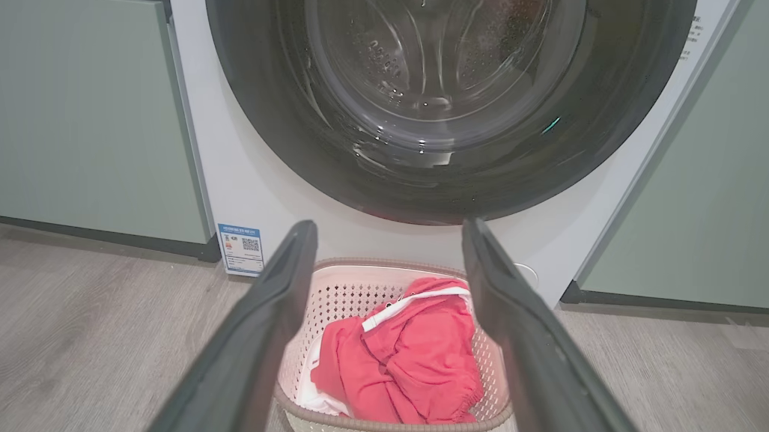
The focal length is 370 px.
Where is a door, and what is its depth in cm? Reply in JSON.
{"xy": [446, 40], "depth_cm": 44.4}
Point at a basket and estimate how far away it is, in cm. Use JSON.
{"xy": [385, 346], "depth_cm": 52.3}
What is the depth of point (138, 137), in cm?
52.1
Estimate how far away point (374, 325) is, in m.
0.513
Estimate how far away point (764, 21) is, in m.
0.395
